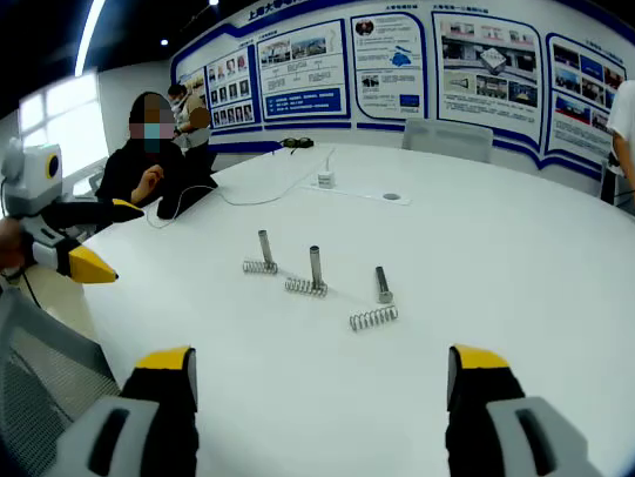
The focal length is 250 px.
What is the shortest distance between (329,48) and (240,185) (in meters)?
2.096

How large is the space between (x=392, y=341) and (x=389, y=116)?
2.225m

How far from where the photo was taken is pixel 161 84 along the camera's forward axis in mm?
3263

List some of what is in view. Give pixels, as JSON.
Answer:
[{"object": "person", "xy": [155, 160]}]

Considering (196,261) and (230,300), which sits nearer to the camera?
(230,300)

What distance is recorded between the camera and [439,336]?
0.223 m

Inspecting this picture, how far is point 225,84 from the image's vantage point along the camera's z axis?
278.0 cm

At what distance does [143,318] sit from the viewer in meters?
0.266

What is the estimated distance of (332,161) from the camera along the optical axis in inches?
34.06

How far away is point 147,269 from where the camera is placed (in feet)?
1.204

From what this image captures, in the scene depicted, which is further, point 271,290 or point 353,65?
point 353,65

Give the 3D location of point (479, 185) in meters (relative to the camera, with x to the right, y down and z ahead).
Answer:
(0.479, -0.157, 0.606)

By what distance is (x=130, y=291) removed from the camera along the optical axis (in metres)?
0.314

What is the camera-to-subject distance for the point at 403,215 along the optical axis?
1.523 feet

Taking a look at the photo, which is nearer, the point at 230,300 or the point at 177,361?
the point at 177,361

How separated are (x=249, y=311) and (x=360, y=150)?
0.894 metres

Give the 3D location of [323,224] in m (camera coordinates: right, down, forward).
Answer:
(0.011, -0.025, 0.453)

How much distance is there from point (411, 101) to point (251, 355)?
2237 millimetres
